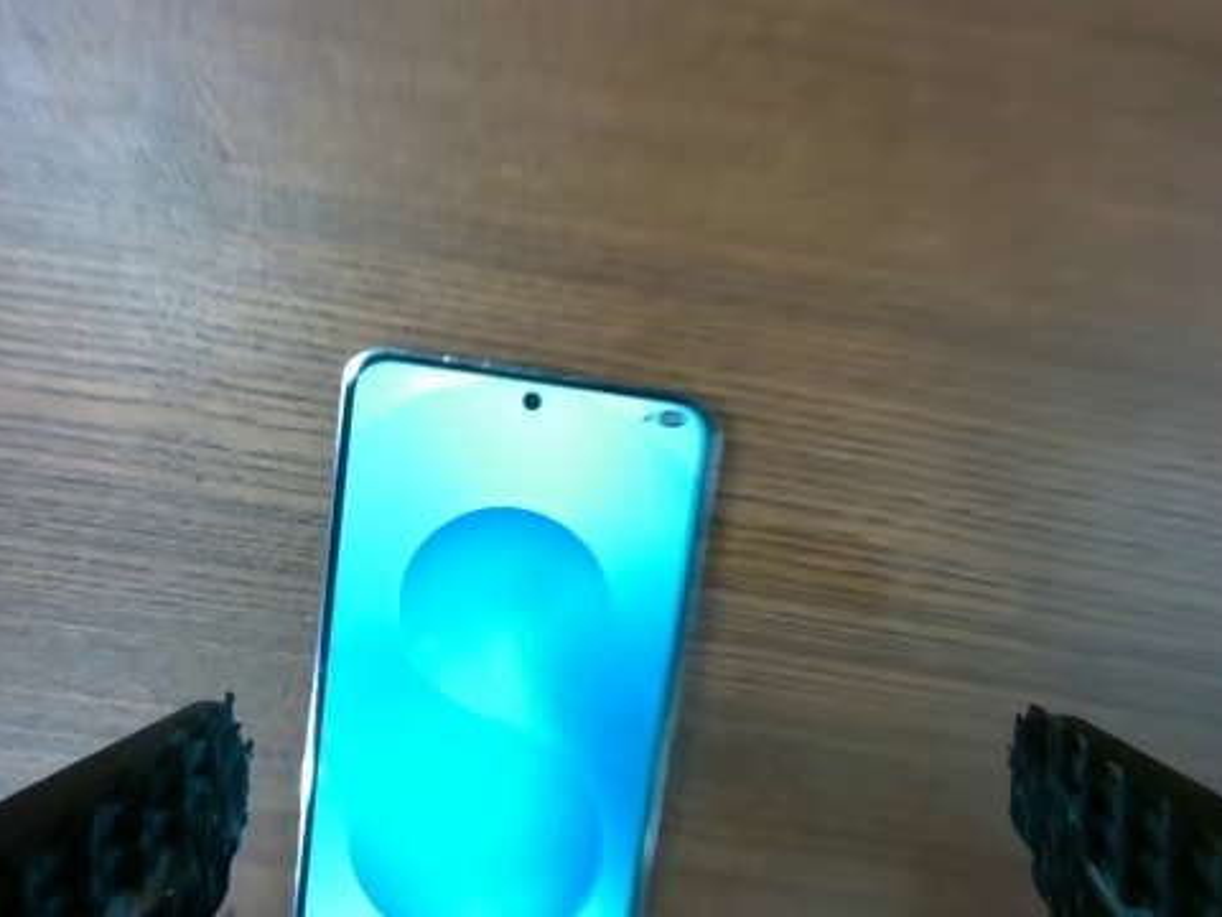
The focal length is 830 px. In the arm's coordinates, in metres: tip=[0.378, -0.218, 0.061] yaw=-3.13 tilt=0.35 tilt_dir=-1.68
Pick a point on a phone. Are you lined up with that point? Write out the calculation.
Phone: pixel (523, 492)
Where the gripper would land: (625, 595)
Error right in the picture ≈ -0.020 m
Error up in the picture ≈ 0.020 m
Picture right, in the arm's axes = (cos(yaw), sin(yaw)) = (cos(-3.13), sin(-3.13)) = (-1.000, -0.012)
Picture up, in the arm's axes = (-sin(yaw), cos(yaw)) = (0.012, -1.000)
Move = error right × picture right + error up × picture up = -0.020 × (-1.000, -0.012) + 0.020 × (0.012, -1.000) = (0.020, -0.020) m
New position = tip + move = (0.378, -0.218) + (0.020, -0.020) = (0.398, -0.238) m
Distance to move = √(0.020² + (-0.020)²) = 0.028 m
Lined up (within 0.02 m)? 0.028 ≥ 0.02, so no
